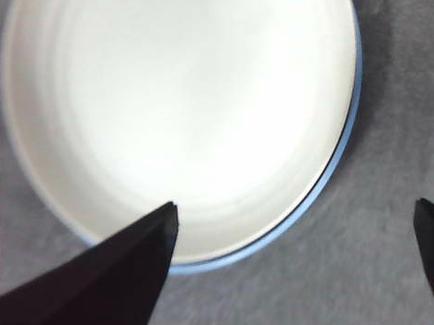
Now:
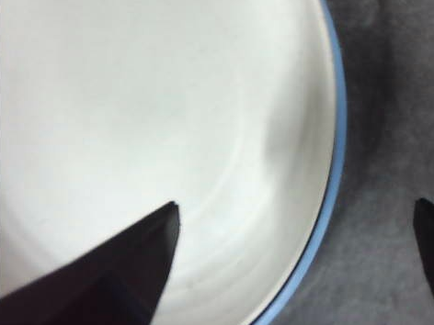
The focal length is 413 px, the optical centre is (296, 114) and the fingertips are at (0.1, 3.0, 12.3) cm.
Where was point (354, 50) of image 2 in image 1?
[365, 31]
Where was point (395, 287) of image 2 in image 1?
[392, 199]
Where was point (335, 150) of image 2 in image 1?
[351, 103]
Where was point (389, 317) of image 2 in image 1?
[387, 220]
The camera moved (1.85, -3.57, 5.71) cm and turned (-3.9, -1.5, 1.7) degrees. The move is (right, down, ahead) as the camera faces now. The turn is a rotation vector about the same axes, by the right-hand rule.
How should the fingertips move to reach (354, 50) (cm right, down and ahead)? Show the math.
In image 1: (365, 31)
Lens distortion: small
With the camera's turn undone = (365, 31) rotated by (3.9, 1.5, -1.7) degrees = (374, -1)
Parallax in y = -1 - 50 = -51 px
Pixels from centre = -1 - 114 = -115 px
Depth = (focal length × move down - pixels from centre × move ahead) / parallax = (413 × (-3.57) - (-115) × 5.71) / (-51) = (-1474.41 - (-656.65)) / (-51) = -817.76 / (-51) = 16.0 cm
Right of the camera = (x - centre x) × depth / focal length = (354 - 296) × 16.0 / 413 = 2.2 cm
Down from the camera = (y - centre y) × depth / focal length = (50 - 114) × 16.0 / 413 = -2.5 cm
From the fingertips = (right, down, depth) - fingertips = (2.2, -2.5, 16.0) - (0.1, 3.0, 12.3) = (2.1, -5.5, 3.7) cm
Would closing now pinch that exact spot? no
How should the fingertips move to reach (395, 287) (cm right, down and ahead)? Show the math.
In image 1: (392, 199)
Lens distortion: small
With the camera's turn undone = (392, 199) rotated by (3.9, 1.5, -1.7) degrees = (404, 167)
Parallax in y = 167 - 287 = -120 px
Pixels from centre = 167 - 114 = 53 px
Depth = (focal length × move down - pixels from centre × move ahead) / parallax = (413 × (-3.57) - 53 × 5.71) / (-120) = (-1474.41 - 302.63) / (-120) = -1777.04 / (-120) = 14.8 cm
Right of the camera = (x - centre x) × depth / focal length = (395 - 296) × 14.8 / 413 = 3.5 cm
Down from the camera = (y - centre y) × depth / focal length = (287 - 114) × 14.8 / 413 = 6.2 cm
From the fingertips = (right, down, depth) - fingertips = (3.5, 6.2, 14.8) - (0.1, 3.0, 12.3) = (3.4, 3.2, 2.5) cm
Would closing now pinch that exact spot? no
